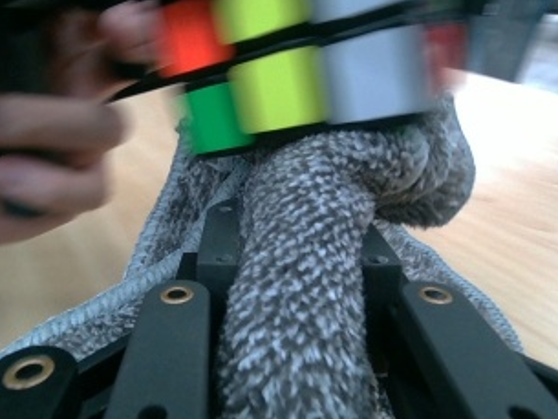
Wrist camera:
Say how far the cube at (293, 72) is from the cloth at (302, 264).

Estimated: 4 cm.

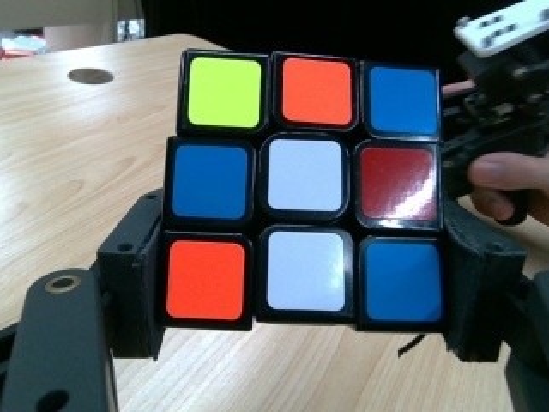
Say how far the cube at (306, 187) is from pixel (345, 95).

Estimated: 2 cm.

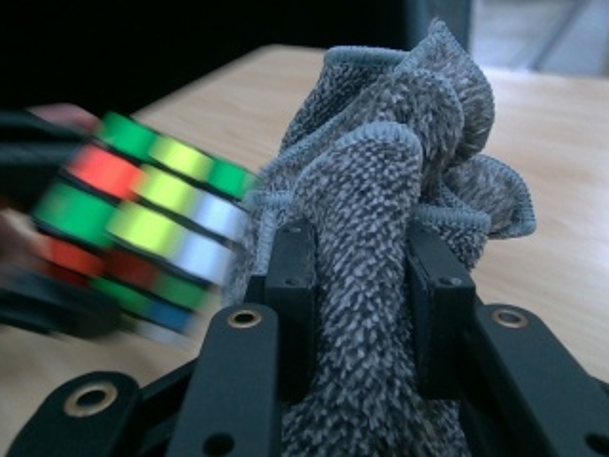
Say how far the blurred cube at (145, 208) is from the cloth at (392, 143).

Estimated: 9 cm.

